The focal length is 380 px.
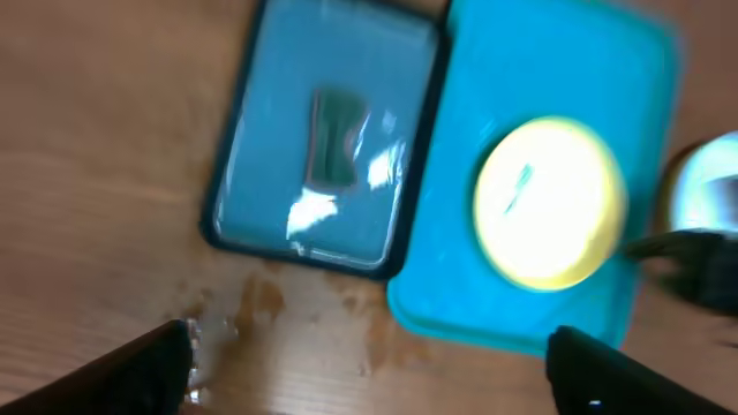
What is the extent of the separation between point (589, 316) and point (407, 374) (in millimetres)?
233

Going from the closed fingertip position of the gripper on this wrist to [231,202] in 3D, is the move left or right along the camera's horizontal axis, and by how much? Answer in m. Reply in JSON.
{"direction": "left", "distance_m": 0.128}

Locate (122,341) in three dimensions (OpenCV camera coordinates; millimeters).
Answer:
(-221, 118, 330)

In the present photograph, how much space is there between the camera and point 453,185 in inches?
15.79

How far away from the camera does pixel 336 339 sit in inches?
14.78

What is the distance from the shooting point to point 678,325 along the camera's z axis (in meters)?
0.476

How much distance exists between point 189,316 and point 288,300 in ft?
0.296

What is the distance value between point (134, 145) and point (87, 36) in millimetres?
100

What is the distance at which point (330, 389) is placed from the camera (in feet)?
1.230

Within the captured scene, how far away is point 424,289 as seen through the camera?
39.6 centimetres

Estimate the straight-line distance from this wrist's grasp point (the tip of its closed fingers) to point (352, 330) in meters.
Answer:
0.298

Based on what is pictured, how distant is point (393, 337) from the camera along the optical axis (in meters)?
0.389

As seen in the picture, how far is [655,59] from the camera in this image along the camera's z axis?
1.506 ft

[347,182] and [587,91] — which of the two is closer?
[347,182]

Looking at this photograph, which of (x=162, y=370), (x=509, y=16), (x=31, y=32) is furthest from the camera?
(x=509, y=16)

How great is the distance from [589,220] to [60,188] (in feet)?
1.762

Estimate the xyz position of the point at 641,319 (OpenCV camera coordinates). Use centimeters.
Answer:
(33.8, 13.8, 46.2)

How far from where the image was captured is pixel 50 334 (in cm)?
31.7

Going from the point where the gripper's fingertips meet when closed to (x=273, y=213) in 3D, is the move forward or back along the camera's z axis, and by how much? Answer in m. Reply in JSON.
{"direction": "forward", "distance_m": 0.261}

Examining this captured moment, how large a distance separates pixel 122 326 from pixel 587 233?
49.3cm

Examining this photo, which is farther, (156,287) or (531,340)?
(531,340)

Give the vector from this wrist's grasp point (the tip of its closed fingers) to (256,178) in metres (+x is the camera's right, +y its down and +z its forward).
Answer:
(-0.106, -0.062, 0.256)

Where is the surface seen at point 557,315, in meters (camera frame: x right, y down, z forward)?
(0.217, 0.124, 0.433)

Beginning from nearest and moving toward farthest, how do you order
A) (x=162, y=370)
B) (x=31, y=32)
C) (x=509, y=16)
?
(x=162, y=370), (x=31, y=32), (x=509, y=16)

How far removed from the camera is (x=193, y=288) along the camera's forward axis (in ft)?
1.126

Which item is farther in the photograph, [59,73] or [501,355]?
[501,355]

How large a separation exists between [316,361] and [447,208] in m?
0.206
